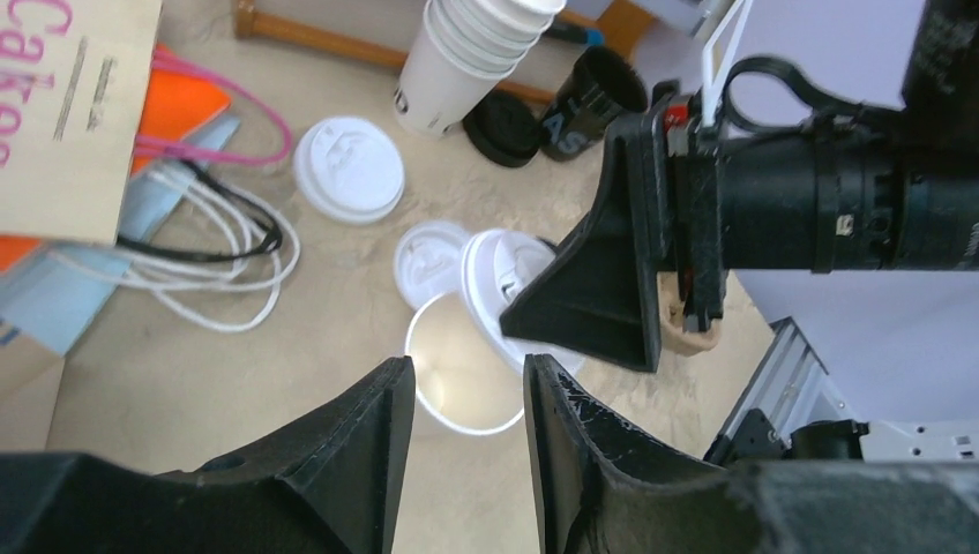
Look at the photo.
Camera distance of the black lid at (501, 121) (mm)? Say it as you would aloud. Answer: Five hundred fifteen millimetres.
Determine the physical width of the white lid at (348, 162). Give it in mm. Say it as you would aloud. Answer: Eighty-seven millimetres.
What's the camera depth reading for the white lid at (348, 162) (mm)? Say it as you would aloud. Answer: Three hundred ninety-five millimetres.
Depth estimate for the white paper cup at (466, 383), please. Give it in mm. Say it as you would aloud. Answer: Two hundred ninety-two millimetres.
